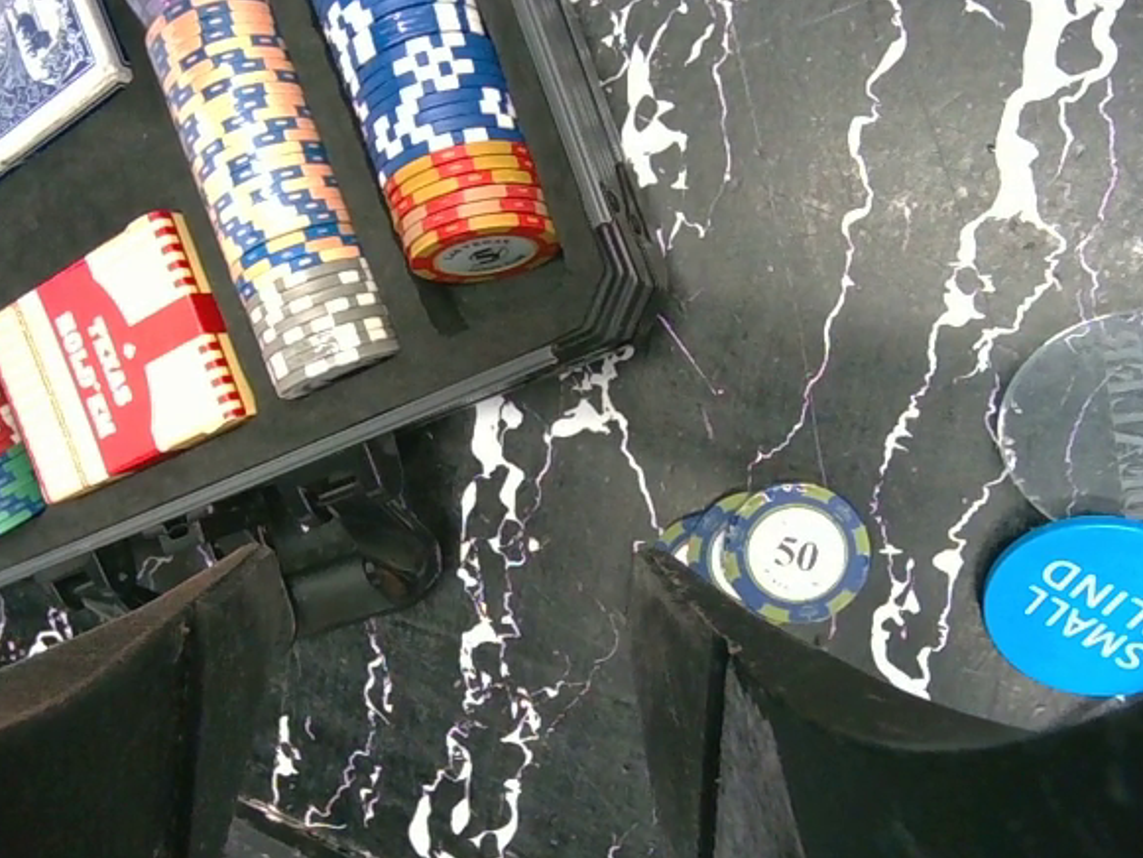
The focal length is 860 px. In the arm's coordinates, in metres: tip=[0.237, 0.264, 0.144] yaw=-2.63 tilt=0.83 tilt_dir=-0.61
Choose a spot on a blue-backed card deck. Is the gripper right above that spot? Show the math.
Blue-backed card deck: pixel (6, 61)
Going straight down, the gripper lands at: (640, 466)
Error right in the picture: about -0.185 m
Error up in the picture: about 0.127 m
Picture right, in the arm's axes = (cos(yaw), sin(yaw)) = (cos(-2.63), sin(-2.63)) = (-0.872, -0.490)
Picture up, in the arm's axes = (-sin(yaw), cos(yaw)) = (0.490, -0.872)
Move = error right * picture right + error up * picture up = -0.185 * (-0.872, -0.490) + 0.127 * (0.490, -0.872) = (0.224, -0.020) m
New position = tip + move = (0.237, 0.264) + (0.224, -0.020) = (0.461, 0.244) m
Length of the move = sqrt(0.224^2 + (-0.020)^2) = 0.225 m
Lined up (within 0.02 m)? 0.225 >= 0.02, so no
